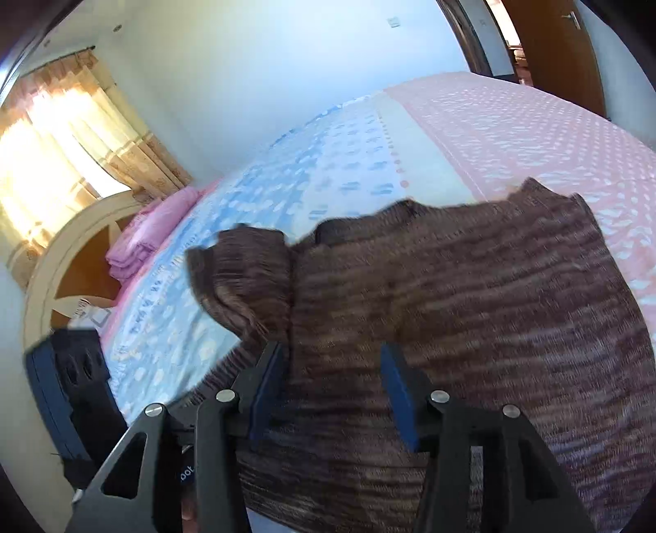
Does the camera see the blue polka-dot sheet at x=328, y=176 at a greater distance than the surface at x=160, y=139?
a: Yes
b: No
b
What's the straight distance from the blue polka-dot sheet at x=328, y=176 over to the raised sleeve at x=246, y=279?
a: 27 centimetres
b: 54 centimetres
a
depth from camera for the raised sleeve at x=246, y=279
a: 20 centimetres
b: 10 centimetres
a
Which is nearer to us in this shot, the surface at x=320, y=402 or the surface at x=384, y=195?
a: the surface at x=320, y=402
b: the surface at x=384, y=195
a
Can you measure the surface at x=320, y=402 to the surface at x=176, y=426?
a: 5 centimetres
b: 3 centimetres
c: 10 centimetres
c
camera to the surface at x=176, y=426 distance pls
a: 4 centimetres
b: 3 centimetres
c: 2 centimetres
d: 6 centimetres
d
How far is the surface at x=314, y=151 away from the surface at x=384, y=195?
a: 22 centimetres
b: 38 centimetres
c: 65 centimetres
b
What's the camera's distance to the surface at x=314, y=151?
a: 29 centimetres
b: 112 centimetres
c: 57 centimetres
c
